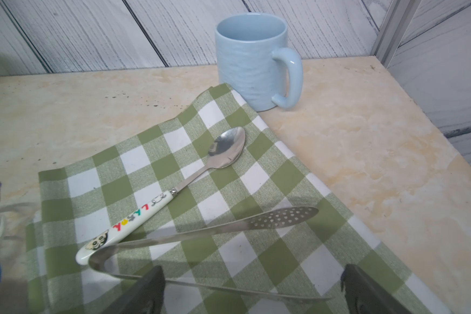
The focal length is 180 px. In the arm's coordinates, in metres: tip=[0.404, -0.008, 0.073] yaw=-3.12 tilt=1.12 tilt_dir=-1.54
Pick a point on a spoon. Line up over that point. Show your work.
Spoon: pixel (218, 152)
Spot straight below the gripper: (258, 282)
Gap right in the picture ≈ -0.042 m
Gap up in the picture ≈ 0.108 m
Picture right, in the arm's axes = (cos(yaw), sin(yaw)) = (cos(-3.12), sin(-3.12)) = (-1.000, -0.022)
Picture up, in the arm's axes = (-sin(yaw), cos(yaw)) = (0.022, -1.000)
Move = gap right × picture right + gap up × picture up = -0.042 × (-1.000, -0.022) + 0.108 × (0.022, -1.000) = (0.044, -0.107) m
Target = tip + move = (0.404, -0.008) + (0.044, -0.107) = (0.448, -0.115) m
Length of the move = √(0.044² + (-0.107)²) = 0.116 m
Lined up before moving (within 0.02 m)? 0.116 ≥ 0.02, so no
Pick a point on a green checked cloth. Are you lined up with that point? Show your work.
Green checked cloth: pixel (252, 175)
Spot straight below the gripper: (258, 282)
Gap right in the picture ≈ -0.006 m
Gap up in the picture ≈ 0.083 m
Picture right, in the arm's axes = (cos(yaw), sin(yaw)) = (cos(-3.12), sin(-3.12)) = (-1.000, -0.022)
Picture up, in the arm's axes = (-sin(yaw), cos(yaw)) = (0.022, -1.000)
Move = gap right × picture right + gap up × picture up = -0.006 × (-1.000, -0.022) + 0.083 × (0.022, -1.000) = (0.008, -0.083) m
Target = tip + move = (0.404, -0.008) + (0.008, -0.083) = (0.412, -0.091) m
Length of the move = √(0.008² + (-0.083)²) = 0.083 m
Lined up (within 0.02 m)? 0.083 ≥ 0.02, so no
